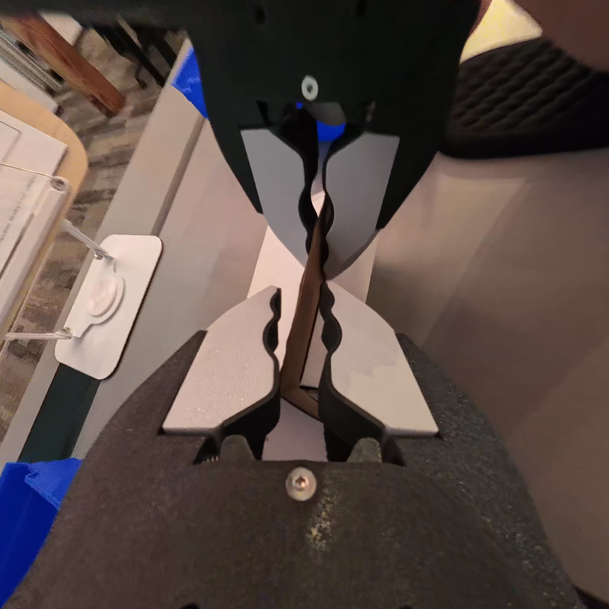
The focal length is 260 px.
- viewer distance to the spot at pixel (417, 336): 23 cm
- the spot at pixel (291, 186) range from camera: 12 cm
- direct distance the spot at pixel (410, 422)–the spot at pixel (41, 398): 57 cm
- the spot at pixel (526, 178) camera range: 23 cm
